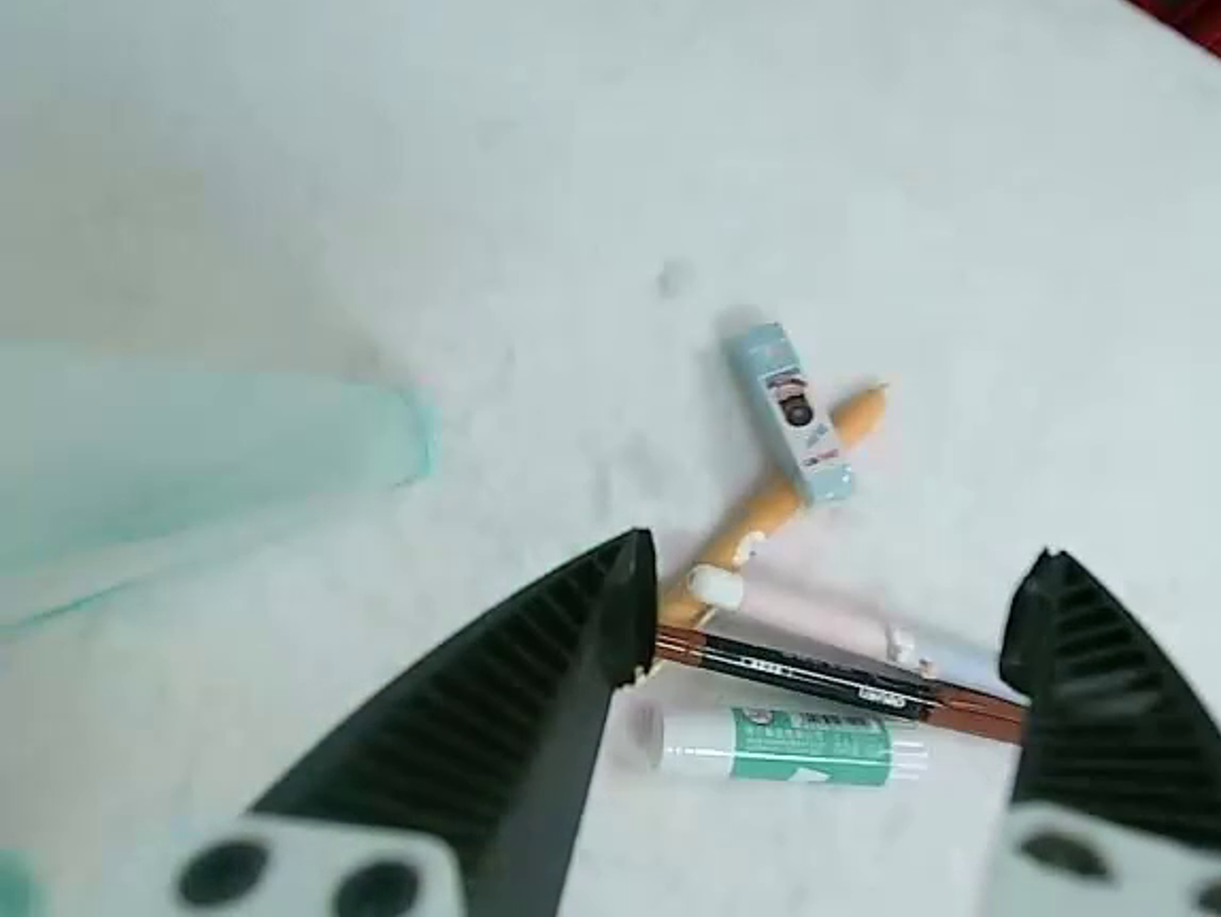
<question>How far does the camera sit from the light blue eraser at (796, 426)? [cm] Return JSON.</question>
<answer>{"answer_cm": 28.7}</answer>
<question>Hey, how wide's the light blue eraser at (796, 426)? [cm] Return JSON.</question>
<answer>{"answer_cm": 2.0}</answer>
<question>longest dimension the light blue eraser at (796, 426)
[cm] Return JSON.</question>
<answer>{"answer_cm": 5.7}</answer>
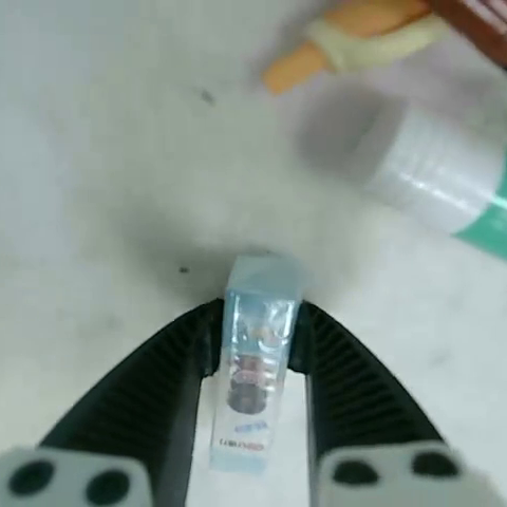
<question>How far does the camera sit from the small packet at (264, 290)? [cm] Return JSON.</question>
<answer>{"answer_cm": 10.7}</answer>
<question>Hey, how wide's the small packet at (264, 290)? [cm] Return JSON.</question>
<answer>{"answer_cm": 1.6}</answer>
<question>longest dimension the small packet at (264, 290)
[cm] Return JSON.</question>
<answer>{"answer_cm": 5.8}</answer>
